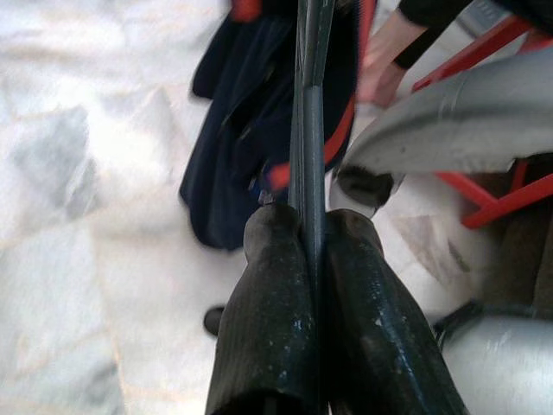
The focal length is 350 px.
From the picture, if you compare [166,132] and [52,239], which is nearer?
[52,239]

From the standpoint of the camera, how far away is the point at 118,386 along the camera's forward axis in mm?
654

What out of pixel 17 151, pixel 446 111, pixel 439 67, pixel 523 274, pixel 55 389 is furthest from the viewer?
pixel 439 67

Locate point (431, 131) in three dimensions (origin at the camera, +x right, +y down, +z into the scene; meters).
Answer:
(0.157, -0.079, 0.362)

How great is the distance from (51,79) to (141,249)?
17.87 inches

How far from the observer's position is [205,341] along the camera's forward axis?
0.708m

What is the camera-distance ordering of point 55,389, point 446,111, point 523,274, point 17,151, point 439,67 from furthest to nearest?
1. point 439,67
2. point 523,274
3. point 17,151
4. point 55,389
5. point 446,111

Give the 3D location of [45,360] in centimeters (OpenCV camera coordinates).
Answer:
(-43.3, 28.1, 64.1)

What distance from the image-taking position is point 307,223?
8.3 centimetres

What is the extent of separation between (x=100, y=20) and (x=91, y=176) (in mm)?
415

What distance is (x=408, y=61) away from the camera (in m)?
0.904

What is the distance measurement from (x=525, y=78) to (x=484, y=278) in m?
0.795

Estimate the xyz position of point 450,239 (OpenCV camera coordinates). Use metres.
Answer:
(0.459, 0.085, 0.941)

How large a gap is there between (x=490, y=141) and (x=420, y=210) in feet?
2.124

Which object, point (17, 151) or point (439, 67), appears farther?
point (439, 67)

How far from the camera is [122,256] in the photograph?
2.363 feet

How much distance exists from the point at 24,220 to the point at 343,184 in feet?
2.085

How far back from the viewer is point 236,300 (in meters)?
0.064

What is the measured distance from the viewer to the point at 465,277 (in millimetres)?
925

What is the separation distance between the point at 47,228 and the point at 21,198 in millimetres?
83

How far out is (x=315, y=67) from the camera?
92mm

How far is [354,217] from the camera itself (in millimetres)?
85
